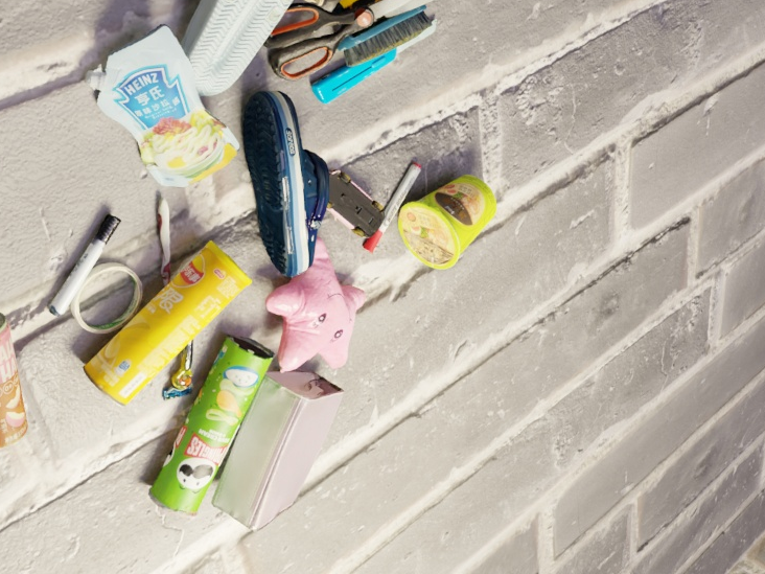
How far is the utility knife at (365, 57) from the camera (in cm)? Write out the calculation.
Opposite edges: (313, 92), (430, 15)
Physical size across the line of sight ≈ 18.6 cm
Size in pixels = √((430 − 313)² + (92 − 15)²) = 140 px
Focal length ≈ 960 px
Distance from the camera = focal length × physical size ÷ size in pixels = 960 × 18.6 ÷ 140 = 127.5 cm
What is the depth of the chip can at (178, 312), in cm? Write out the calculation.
Opposite edges: (100, 389), (232, 259)
Physical size across the line of sight ≈ 22.0 cm
Size in pixels = √((232 − 100)² + (389 − 259)²) = 185 px
Distance from the camera = focal length × physical size ÷ size in pixels = 960 × 22.0 ÷ 185 = 114.2 cm
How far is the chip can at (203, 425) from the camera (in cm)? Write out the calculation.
Opposite edges: (253, 340), (170, 509)
Physical size across the line of sight ≈ 24.7 cm
Size in pixels = √((253 − 170)² + (509 − 340)²) = 188 px
Distance from the camera = focal length × physical size ÷ size in pixels = 960 × 24.7 ÷ 188 = 126.1 cm
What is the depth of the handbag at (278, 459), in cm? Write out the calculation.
Opposite edges: (314, 372), (239, 522)
Physical size across the line of sight ≈ 23.3 cm
Size in pixels = √((314 − 239)² + (522 − 372)²) = 168 px
Distance from the camera = focal length × physical size ÷ size in pixels = 960 × 23.3 ÷ 168 = 133.1 cm
